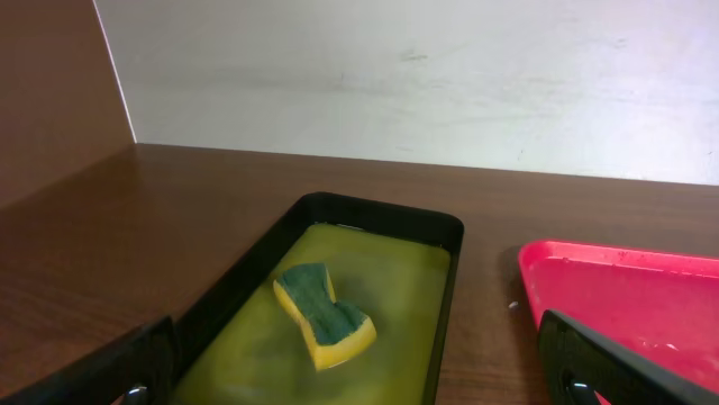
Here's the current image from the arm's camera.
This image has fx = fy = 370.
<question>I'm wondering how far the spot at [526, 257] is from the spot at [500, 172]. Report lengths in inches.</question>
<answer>9 inches</answer>
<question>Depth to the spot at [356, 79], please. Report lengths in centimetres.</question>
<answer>57 centimetres</answer>
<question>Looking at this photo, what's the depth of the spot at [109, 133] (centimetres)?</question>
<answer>63 centimetres</answer>
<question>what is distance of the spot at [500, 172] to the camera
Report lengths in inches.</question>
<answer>23 inches</answer>
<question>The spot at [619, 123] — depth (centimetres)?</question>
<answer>54 centimetres</answer>
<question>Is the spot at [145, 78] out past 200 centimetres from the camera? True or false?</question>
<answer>false</answer>
